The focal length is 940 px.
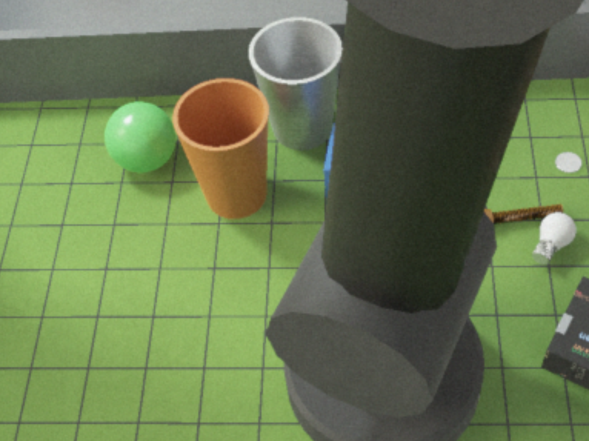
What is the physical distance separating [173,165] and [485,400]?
0.318 meters

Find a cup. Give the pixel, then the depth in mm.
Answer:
(225, 125), 731 mm

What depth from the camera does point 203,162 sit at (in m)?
0.679

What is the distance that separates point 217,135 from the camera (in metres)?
0.737

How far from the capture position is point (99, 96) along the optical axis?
2.720 ft

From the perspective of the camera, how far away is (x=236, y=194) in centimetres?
71.3

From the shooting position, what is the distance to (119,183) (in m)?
0.775

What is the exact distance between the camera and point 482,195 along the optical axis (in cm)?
43.1

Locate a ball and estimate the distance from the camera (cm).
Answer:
(140, 137), 73.6 cm

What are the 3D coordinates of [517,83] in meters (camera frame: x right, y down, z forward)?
(0.086, -0.053, 0.361)

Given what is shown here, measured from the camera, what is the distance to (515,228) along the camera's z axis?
2.369 ft

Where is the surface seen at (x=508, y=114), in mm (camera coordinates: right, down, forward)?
(86, -43, 378)

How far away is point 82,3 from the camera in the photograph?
35.50 inches
